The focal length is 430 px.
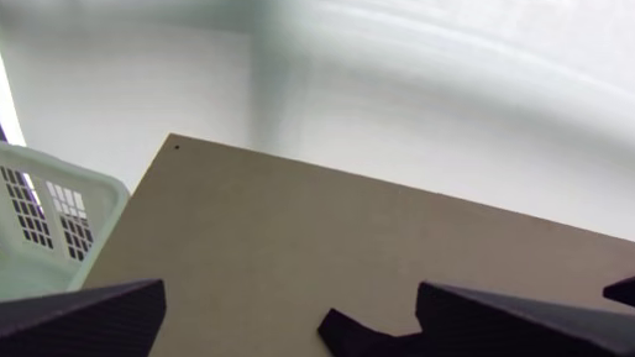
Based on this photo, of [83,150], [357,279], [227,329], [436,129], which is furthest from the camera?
[83,150]

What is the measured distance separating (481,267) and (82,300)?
1.799ft

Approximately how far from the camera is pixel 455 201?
611mm

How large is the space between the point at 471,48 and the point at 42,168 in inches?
26.14

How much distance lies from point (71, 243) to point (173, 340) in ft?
1.324

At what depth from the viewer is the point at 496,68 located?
1.819ft

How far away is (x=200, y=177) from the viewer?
579mm

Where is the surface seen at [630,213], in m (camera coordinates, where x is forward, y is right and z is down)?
(0.690, 0.636, 0.066)

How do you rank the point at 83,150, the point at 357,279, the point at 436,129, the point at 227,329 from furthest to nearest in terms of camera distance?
the point at 83,150, the point at 436,129, the point at 357,279, the point at 227,329

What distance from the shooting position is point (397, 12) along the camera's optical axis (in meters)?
0.523

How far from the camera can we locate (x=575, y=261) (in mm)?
564

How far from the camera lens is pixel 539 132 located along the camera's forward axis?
24.22 inches

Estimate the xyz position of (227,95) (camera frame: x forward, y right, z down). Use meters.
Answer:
(0.650, -0.139, -0.130)

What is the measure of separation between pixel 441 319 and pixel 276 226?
45.2cm

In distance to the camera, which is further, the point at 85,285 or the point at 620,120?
the point at 620,120

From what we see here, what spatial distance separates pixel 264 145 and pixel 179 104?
16.0cm

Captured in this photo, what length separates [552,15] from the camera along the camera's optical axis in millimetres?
474

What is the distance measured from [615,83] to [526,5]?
0.200 meters

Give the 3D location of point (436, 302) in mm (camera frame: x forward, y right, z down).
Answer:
(99, 29, 30)

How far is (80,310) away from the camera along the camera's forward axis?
0.063m

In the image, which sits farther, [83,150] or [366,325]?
[83,150]

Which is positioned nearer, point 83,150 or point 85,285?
point 85,285

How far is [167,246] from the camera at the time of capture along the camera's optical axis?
1.622 feet
